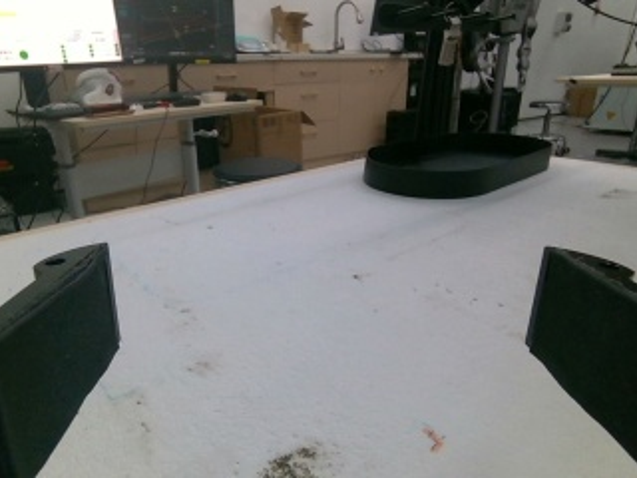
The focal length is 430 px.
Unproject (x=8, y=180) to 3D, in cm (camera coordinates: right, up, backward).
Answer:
(-167.2, 31.8, -216.5)

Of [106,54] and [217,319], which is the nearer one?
[217,319]

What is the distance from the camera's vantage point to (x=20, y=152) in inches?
84.97

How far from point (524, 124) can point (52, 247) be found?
175.53 inches

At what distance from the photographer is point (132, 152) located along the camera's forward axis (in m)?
1.847

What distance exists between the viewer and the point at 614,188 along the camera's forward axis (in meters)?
0.508

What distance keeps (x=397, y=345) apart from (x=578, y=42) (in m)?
4.822

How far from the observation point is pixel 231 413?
176 millimetres

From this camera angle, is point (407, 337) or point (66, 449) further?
point (407, 337)

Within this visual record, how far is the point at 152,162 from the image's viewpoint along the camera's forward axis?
191.7cm

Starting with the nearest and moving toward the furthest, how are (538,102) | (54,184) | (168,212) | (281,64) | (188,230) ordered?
1. (188,230)
2. (168,212)
3. (54,184)
4. (281,64)
5. (538,102)

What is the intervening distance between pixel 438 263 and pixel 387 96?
10.979ft

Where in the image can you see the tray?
(454,166)

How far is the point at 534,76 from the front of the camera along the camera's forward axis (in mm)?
4285

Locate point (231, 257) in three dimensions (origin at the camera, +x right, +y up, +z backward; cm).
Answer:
(-6.6, -1.4, -32.1)

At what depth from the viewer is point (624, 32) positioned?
12.764ft

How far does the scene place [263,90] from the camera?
2715mm

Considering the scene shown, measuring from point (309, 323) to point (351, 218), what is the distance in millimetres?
183

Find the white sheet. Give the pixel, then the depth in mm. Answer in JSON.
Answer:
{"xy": [305, 259], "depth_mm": 321}
